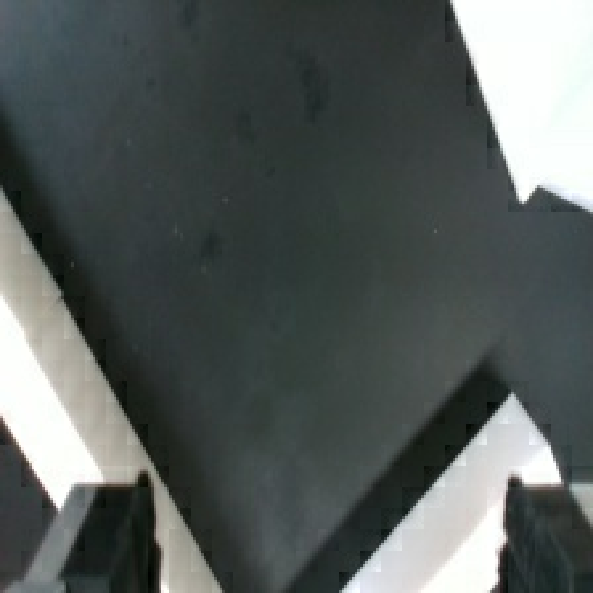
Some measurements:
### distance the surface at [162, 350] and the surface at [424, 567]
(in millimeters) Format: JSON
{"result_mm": 133}

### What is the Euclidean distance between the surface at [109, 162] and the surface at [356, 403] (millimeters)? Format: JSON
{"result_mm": 128}

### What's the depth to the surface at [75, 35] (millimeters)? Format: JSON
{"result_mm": 171}

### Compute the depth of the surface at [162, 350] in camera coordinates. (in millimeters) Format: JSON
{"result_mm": 196}

